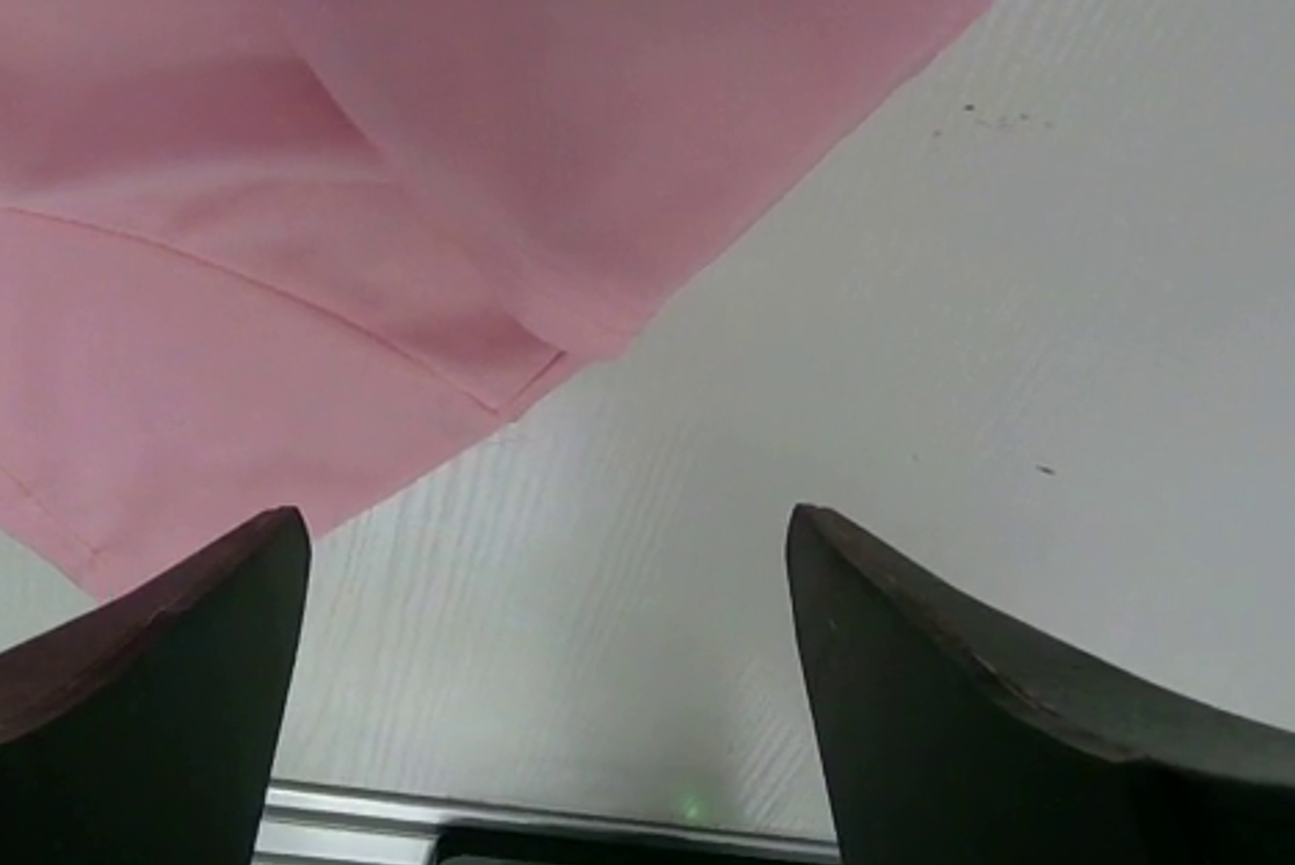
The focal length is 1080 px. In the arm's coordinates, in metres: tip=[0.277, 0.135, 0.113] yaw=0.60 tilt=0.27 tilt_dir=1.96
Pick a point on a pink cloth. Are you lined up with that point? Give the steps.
Pink cloth: at (183, 114)
Going straight down, the gripper lands at: (519, 207)
Gap right in the image: about -0.068 m
Gap up in the image: about 0.023 m
Image right, in the arm's axes = (cos(yaw), sin(yaw)) = (cos(0.60), sin(0.60)) = (0.825, 0.565)
Image up, in the arm's axes = (-sin(yaw), cos(yaw)) = (-0.565, 0.825)
Move = gap right * image right + gap up * image up = -0.068 * (0.825, 0.565) + 0.023 * (-0.565, 0.825) = (-0.069, -0.019) m
New position = tip + move = (0.277, 0.135) + (-0.069, -0.019) = (0.208, 0.116) m
Length of the move = sqrt((-0.069)^2 + (-0.019)^2) = 0.072 m
Lined up (within 0.02 m)? 0.072 >= 0.02, so no
